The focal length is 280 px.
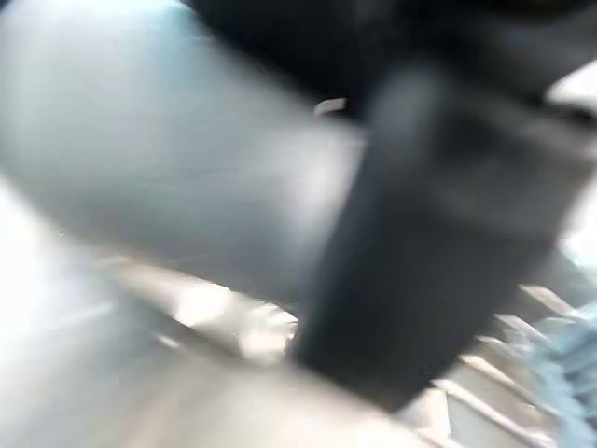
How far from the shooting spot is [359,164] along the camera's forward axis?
0.054 m

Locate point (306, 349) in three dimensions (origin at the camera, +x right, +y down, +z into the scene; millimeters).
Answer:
(-1, 25, 61)

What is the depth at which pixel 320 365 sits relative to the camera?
0.061 meters

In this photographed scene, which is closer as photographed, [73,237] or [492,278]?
[492,278]

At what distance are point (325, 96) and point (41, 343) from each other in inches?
4.69

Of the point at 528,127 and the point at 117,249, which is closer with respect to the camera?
the point at 528,127

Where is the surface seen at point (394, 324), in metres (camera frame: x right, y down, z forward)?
(0.017, 0.018, 0.057)

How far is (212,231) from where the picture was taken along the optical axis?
0.063 m

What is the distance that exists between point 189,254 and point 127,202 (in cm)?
1.9

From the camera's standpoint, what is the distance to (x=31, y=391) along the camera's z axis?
83 millimetres

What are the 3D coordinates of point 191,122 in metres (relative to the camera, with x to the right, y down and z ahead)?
(-0.026, -0.025, 0.060)

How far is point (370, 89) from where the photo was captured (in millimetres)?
52

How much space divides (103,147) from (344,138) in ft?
0.179

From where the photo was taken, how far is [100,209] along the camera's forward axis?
2.64 inches

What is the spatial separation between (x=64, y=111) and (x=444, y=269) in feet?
0.326

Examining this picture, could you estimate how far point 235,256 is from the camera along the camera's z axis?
6.3 centimetres

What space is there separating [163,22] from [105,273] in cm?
6.0

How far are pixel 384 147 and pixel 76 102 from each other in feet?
0.255

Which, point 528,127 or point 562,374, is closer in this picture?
point 528,127

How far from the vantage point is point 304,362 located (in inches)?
2.39

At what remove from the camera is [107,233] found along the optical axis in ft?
0.230
